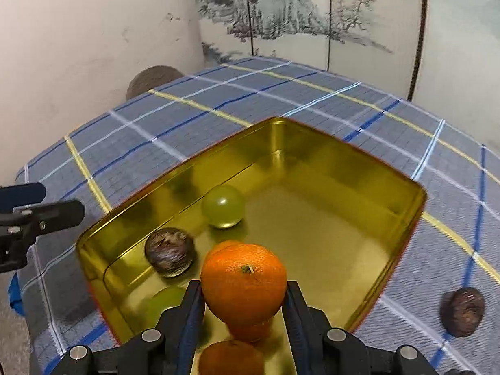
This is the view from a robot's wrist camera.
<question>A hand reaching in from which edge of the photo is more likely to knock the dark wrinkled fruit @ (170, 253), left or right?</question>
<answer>left</answer>
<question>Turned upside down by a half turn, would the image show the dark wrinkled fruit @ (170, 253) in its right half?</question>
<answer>yes</answer>
